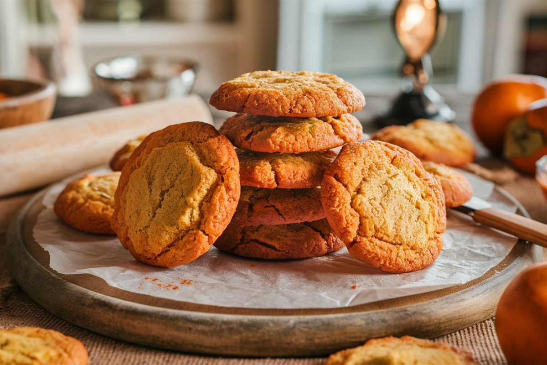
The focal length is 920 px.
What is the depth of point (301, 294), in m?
0.501
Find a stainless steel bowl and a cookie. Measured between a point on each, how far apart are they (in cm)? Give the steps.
Stainless steel bowl: at (144, 77), depth ≈ 94.4 cm
Cookie: at (289, 95), depth ≈ 52.0 cm
Difference across the image ≈ 15.3 cm
Depth difference = 94.4 − 52.0 = 42.4 cm
Straight-line distance = √(difference across the image² + depth difference²) = √(15.3² + 42.4²) = 45.1 cm
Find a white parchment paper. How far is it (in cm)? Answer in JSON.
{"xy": [282, 274], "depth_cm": 52.9}
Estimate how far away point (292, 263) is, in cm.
54.7
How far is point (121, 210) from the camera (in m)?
0.556
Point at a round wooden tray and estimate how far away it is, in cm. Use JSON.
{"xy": [244, 321], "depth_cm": 47.5}
